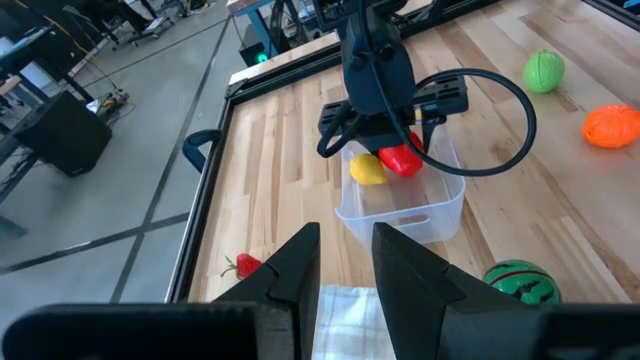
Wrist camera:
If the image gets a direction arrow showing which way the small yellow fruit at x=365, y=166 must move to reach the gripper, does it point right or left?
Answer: left
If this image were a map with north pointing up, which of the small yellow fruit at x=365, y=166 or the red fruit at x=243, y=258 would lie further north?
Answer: the small yellow fruit
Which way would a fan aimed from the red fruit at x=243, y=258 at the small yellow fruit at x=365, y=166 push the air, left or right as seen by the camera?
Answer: right
